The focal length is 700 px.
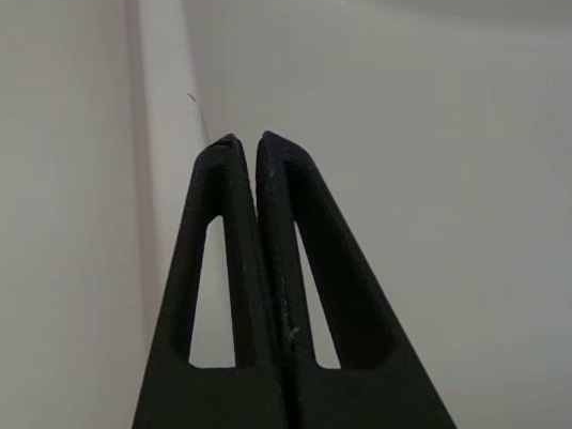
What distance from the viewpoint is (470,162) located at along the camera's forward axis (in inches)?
14.63

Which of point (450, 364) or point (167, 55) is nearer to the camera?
point (167, 55)

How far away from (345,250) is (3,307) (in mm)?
166

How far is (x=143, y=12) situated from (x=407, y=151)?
0.580 feet

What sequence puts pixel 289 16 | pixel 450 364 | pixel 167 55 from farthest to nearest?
1. pixel 289 16
2. pixel 450 364
3. pixel 167 55

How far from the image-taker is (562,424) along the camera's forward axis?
0.944ft

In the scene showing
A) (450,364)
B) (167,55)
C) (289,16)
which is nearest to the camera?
(167,55)

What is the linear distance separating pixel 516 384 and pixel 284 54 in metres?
0.199

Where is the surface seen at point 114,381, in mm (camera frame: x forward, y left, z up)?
(222, 56, -54)

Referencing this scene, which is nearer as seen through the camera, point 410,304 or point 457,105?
point 410,304

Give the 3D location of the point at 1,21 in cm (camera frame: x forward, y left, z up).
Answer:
(32.5, 14.1, 9.5)

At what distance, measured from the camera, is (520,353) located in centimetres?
30.6

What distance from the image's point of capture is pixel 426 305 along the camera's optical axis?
0.314m

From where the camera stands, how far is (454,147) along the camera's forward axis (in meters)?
0.376

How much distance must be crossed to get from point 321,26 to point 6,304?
0.247 meters

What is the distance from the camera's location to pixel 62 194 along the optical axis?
0.264 meters

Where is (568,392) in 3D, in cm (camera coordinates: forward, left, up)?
(29.7, -11.1, -7.1)

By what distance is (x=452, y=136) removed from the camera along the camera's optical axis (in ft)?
1.252

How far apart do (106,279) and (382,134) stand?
18.2 cm

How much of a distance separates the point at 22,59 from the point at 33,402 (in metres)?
0.169

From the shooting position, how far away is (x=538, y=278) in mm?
332

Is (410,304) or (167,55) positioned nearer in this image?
(167,55)

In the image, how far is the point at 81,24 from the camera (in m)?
0.327
